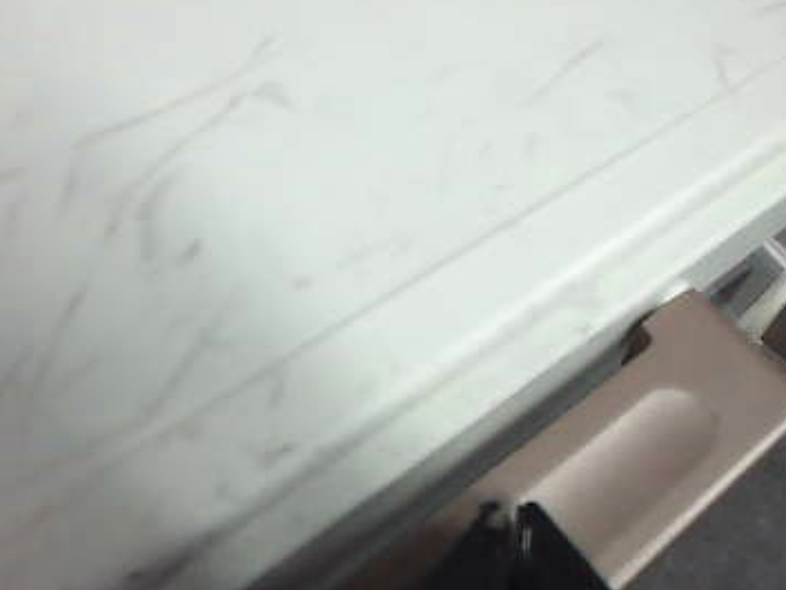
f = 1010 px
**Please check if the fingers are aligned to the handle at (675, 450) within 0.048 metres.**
yes

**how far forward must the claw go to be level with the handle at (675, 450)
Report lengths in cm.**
about 1.9 centimetres

